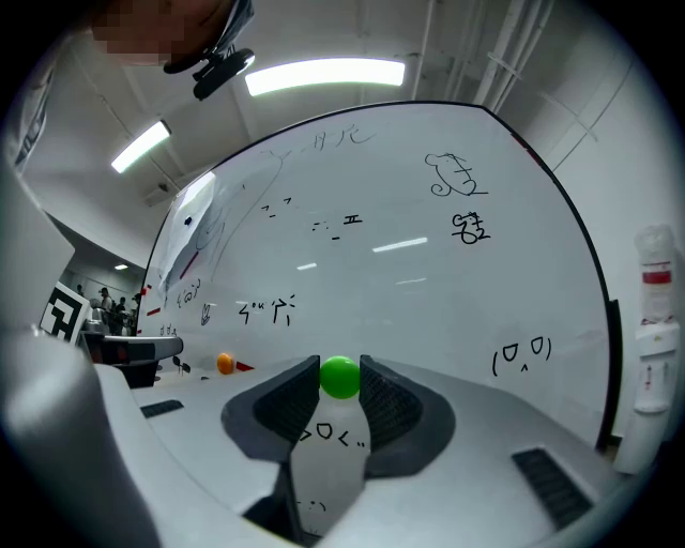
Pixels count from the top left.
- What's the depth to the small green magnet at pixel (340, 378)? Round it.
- around 10 cm
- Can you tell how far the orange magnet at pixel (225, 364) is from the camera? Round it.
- around 18 cm
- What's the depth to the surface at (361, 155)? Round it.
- around 24 cm
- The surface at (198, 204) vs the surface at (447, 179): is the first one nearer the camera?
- no
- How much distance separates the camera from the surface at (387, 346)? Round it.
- around 15 cm
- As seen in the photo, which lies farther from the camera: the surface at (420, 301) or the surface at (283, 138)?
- the surface at (283, 138)
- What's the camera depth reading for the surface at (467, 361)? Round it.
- around 12 cm
